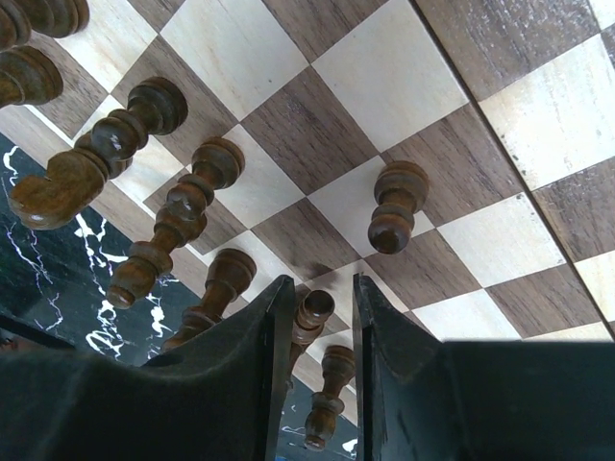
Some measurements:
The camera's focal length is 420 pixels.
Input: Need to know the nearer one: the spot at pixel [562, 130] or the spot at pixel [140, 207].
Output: spot at pixel [562, 130]
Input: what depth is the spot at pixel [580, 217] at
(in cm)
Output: 11.1
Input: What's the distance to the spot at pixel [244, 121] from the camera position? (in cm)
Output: 12.4
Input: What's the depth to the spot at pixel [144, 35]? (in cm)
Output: 11.6
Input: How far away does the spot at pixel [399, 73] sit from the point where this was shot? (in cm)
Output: 10.2
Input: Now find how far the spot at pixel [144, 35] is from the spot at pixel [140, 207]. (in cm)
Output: 6.8
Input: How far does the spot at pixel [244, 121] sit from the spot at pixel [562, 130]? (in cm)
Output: 8.6
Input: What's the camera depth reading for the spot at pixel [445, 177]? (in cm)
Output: 11.6
